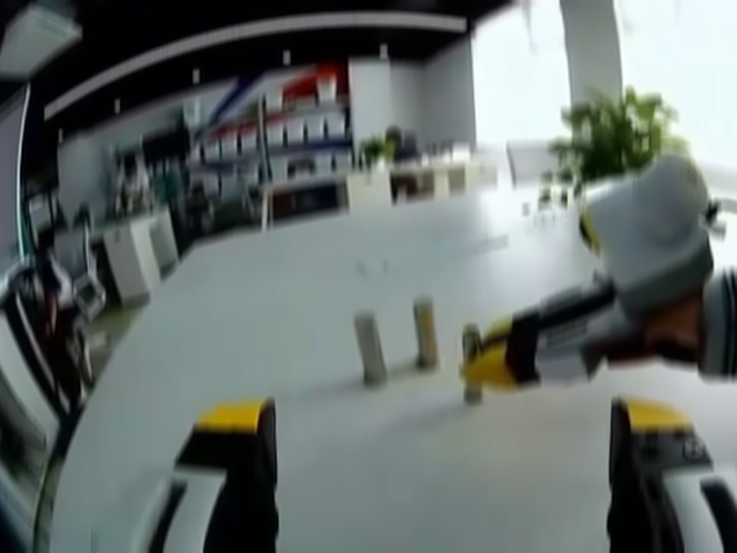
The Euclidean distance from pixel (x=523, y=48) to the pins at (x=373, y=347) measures 397.3 cm.
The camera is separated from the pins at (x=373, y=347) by 27.2 cm.
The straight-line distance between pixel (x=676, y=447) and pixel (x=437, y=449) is 17.7 cm.
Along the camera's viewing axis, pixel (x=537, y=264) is 47.2 cm out.
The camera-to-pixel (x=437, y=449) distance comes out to 20.7 cm.
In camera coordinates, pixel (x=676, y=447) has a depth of 5.0 cm.
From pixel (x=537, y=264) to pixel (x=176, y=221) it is 513.6 cm.
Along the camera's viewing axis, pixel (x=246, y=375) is 32.1 cm out.
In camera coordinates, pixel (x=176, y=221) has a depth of 435.8 cm.
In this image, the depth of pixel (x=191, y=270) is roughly 71.7 cm.
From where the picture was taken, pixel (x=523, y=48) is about 273.4 cm away.
